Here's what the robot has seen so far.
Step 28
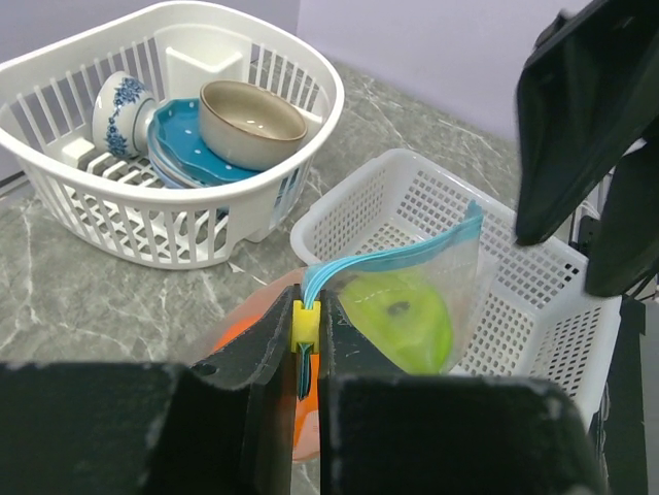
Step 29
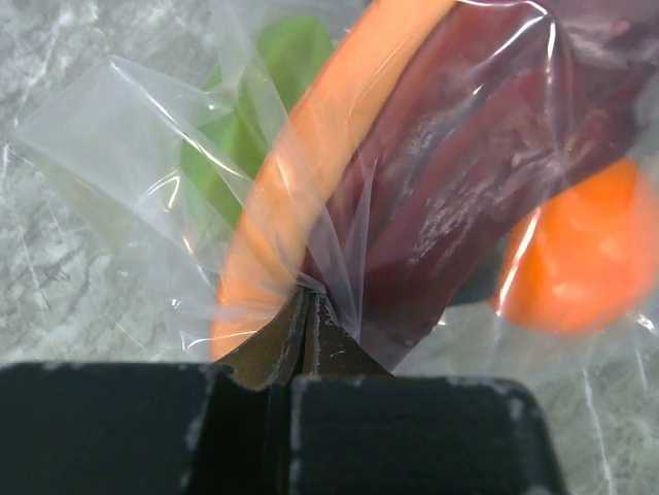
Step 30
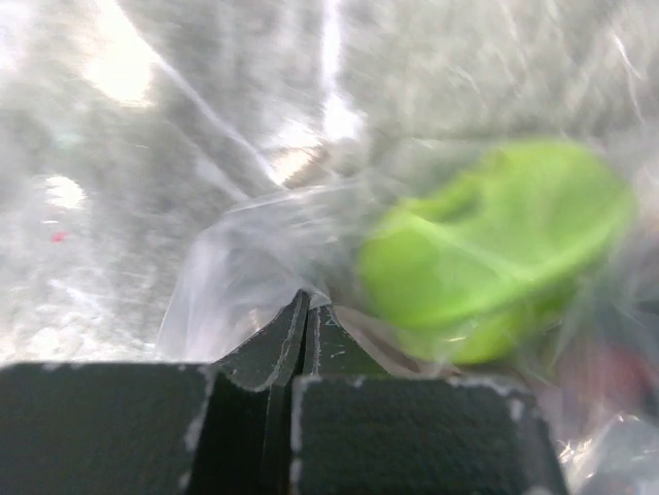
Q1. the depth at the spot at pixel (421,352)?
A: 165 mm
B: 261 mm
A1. A: 165 mm

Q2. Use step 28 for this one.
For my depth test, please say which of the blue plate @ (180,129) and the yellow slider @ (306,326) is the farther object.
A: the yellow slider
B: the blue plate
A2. B: the blue plate

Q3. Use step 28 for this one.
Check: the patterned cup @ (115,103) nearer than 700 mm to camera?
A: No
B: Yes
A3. B: Yes

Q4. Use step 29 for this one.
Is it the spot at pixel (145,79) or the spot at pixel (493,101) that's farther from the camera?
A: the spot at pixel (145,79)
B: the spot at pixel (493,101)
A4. A: the spot at pixel (145,79)

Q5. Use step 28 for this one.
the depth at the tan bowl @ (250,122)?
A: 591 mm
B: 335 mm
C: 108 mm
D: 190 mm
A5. A: 591 mm

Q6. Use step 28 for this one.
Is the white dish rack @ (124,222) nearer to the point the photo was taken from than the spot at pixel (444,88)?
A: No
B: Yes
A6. B: Yes

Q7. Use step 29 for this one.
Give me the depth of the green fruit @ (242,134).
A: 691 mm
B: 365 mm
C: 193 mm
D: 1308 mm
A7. C: 193 mm

